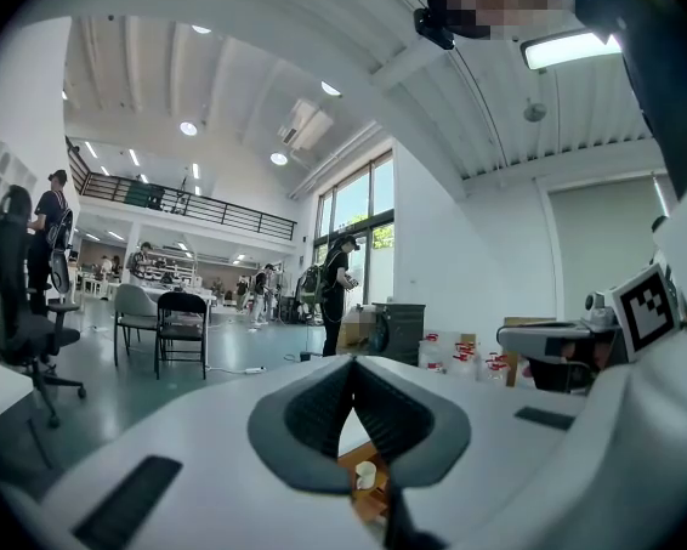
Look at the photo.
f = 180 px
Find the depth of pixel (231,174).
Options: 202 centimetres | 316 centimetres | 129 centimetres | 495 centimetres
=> 495 centimetres
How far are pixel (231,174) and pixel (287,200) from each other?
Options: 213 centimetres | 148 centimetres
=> 213 centimetres
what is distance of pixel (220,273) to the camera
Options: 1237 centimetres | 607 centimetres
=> 607 centimetres
